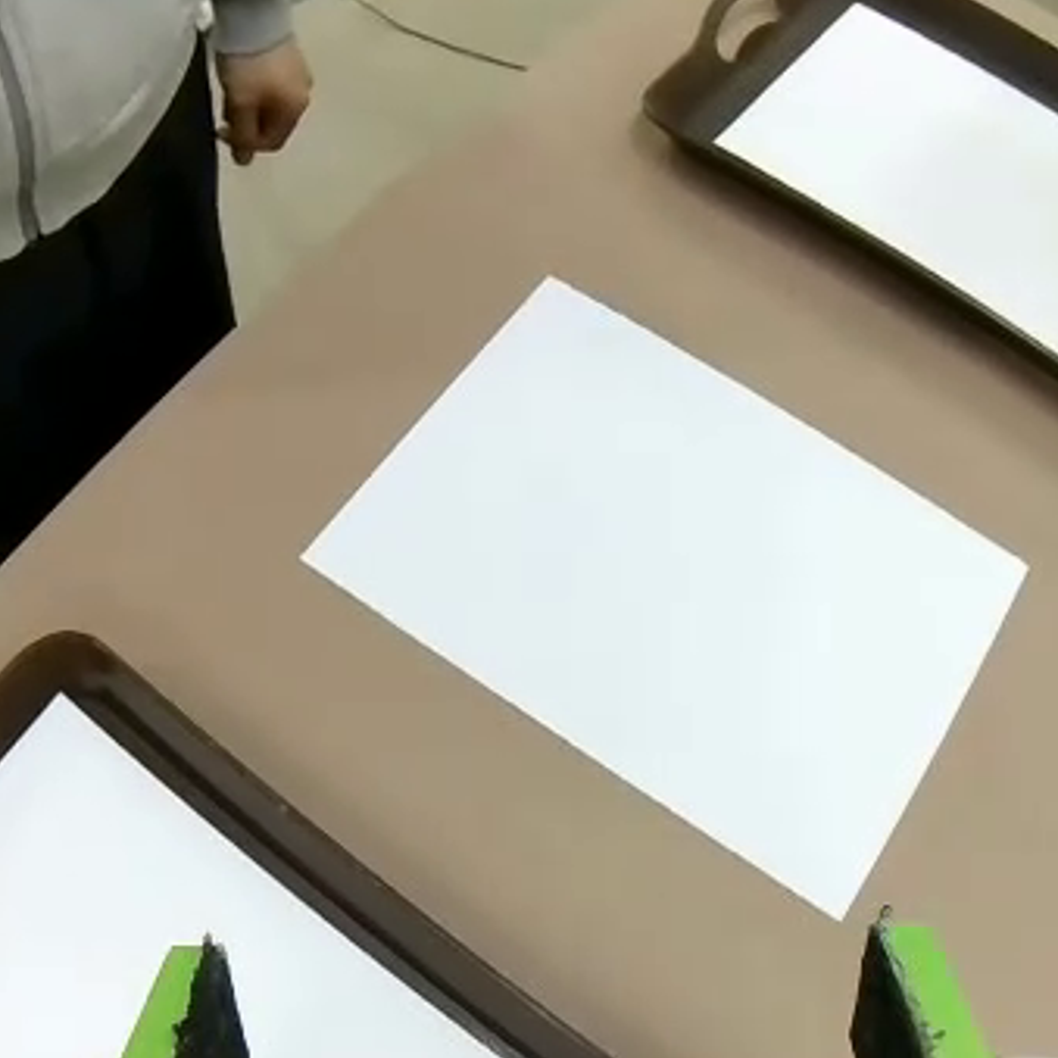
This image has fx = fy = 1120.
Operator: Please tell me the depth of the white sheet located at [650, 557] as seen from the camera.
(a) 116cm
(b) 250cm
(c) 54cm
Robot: (c)
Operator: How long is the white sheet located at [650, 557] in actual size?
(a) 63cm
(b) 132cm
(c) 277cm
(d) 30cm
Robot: (d)
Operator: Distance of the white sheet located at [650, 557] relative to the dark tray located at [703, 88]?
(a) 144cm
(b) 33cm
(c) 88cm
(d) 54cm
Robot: (b)
